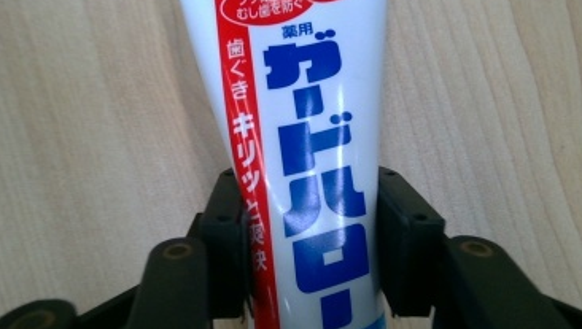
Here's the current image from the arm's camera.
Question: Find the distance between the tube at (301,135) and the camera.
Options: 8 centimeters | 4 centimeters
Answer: 8 centimeters

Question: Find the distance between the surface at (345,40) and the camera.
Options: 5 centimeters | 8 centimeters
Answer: 8 centimeters

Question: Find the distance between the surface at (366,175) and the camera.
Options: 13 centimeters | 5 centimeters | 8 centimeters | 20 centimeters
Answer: 8 centimeters

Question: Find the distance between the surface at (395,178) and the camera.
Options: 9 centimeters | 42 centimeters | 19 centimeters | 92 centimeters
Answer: 9 centimeters

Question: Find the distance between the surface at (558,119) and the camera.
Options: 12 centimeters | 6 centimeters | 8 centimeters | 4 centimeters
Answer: 12 centimeters

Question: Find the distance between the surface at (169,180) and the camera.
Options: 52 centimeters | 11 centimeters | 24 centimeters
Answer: 11 centimeters

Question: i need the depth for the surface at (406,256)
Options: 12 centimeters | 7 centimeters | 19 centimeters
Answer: 7 centimeters

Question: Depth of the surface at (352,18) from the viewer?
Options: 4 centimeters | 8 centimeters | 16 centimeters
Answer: 8 centimeters

